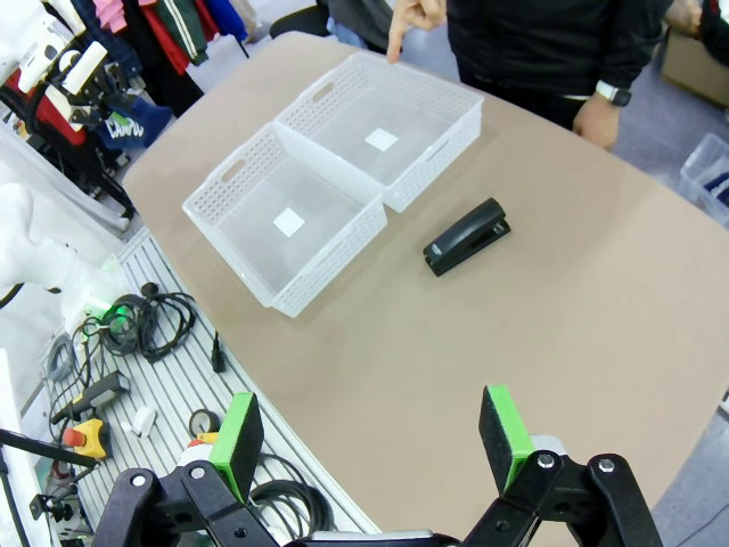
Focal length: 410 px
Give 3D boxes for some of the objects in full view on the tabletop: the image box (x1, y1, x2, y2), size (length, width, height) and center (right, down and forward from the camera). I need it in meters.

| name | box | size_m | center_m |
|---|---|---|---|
| black stapler | [423, 198, 510, 277] | [0.117, 0.033, 0.050] | [0.130, -0.042, 0.512] |
| white plastic basket | [183, 123, 386, 317] | [0.351, 0.224, 0.073] | [-0.146, -0.112, 0.633] |

